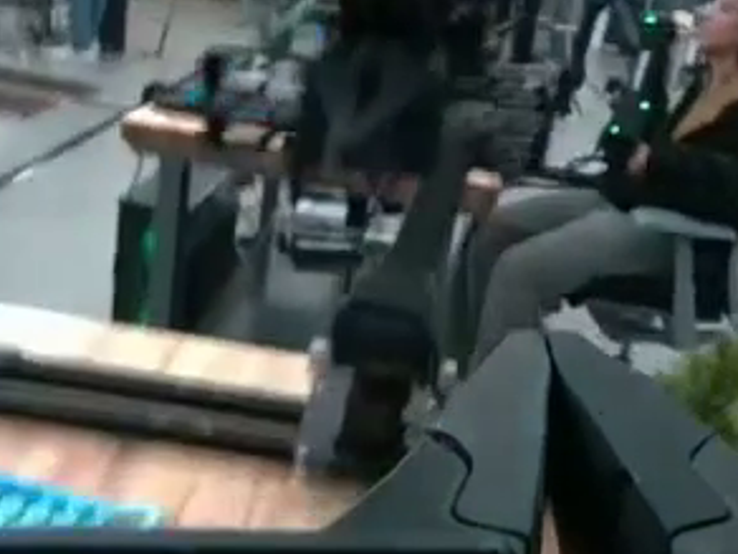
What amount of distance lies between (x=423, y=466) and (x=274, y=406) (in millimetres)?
730

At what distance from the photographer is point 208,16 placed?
5.332m

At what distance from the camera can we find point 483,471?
6.7 centimetres

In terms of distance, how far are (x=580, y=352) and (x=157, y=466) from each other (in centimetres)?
66.3

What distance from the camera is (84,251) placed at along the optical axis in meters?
3.301

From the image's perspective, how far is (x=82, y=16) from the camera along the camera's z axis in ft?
16.862

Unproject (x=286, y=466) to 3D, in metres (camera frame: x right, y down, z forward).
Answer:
(-0.067, 0.162, 0.730)

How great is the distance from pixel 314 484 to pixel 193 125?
1240mm

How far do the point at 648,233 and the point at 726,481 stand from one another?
1.867m

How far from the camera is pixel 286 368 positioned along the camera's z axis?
86.1cm

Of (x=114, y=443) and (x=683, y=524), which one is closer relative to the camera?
(x=683, y=524)

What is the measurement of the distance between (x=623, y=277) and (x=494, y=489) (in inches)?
74.81

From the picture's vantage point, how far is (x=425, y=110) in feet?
1.464

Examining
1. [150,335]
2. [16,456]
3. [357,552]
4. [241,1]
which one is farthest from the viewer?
[241,1]

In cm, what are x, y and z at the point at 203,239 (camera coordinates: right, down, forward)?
(-43.6, -10.6, 229.4)

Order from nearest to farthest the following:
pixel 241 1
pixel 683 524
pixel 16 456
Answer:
pixel 683 524, pixel 16 456, pixel 241 1

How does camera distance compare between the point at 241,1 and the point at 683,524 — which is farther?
the point at 241,1

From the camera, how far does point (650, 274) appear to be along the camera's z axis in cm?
185.4

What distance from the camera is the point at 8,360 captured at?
31.32 inches

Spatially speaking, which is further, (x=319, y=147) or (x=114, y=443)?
(x=114, y=443)

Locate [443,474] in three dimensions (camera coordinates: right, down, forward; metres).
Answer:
(0.006, 0.016, 0.067)

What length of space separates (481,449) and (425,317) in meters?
0.611

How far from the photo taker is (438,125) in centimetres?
45.2
